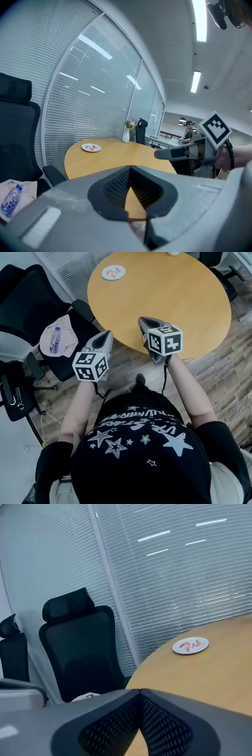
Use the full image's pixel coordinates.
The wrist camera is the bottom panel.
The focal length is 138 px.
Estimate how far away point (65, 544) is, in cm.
83.4
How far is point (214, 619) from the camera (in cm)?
80.3
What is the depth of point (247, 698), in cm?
23.7
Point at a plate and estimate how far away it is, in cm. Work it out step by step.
Location: (191, 647)
Edge pixels: (172, 645), (207, 645)
Size in the image = 207 − 172 = 35 px
True size ≈ 15.0 cm
Depth = focal length × true size ÷ size in the image = 138 × 15.0 ÷ 35 = 59.1 cm
